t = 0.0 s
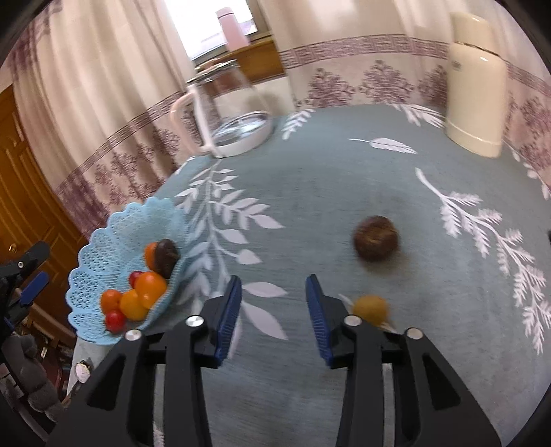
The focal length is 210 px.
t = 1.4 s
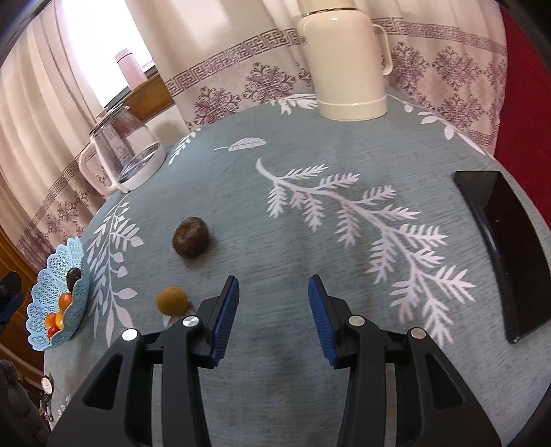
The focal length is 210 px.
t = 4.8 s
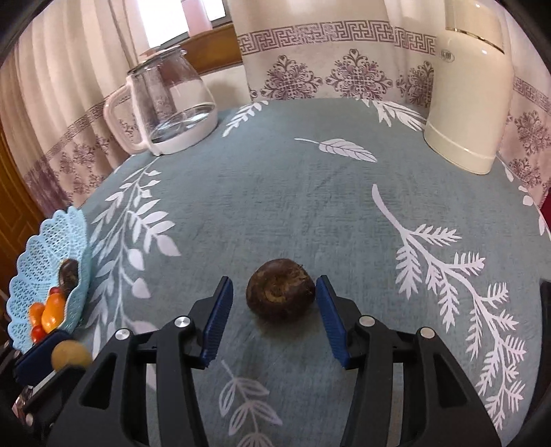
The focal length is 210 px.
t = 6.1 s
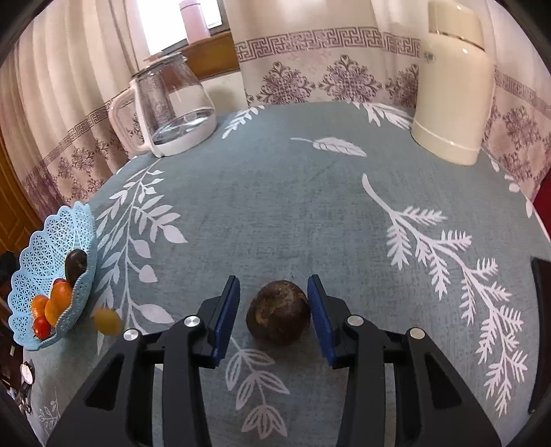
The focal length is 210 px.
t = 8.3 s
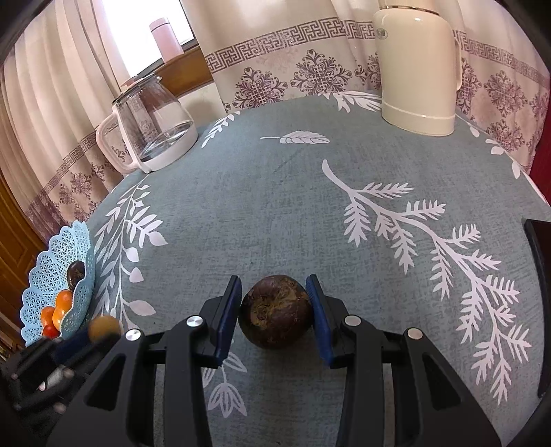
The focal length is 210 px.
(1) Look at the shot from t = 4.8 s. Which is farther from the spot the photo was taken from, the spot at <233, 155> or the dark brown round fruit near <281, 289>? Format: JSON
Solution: {"result": "spot at <233, 155>"}
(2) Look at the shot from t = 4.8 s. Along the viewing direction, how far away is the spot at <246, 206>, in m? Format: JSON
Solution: {"result_m": 0.20}
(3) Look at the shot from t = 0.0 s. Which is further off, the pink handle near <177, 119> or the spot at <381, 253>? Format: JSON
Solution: {"result": "pink handle near <177, 119>"}
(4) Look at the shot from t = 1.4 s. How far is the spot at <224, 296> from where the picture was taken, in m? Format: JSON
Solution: {"result_m": 0.10}
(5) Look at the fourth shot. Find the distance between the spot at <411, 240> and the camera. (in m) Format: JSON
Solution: {"result_m": 0.15}
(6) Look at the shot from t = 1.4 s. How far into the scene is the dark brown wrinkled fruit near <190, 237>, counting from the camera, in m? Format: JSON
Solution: {"result_m": 0.19}
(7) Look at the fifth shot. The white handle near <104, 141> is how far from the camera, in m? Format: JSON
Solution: {"result_m": 0.29}
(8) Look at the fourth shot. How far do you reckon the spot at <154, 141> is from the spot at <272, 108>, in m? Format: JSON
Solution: {"result_m": 0.26}
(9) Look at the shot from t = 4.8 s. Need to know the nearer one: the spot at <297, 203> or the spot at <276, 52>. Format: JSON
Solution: {"result": "spot at <297, 203>"}
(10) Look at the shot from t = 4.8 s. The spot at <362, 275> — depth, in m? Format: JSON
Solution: {"result_m": 0.14}
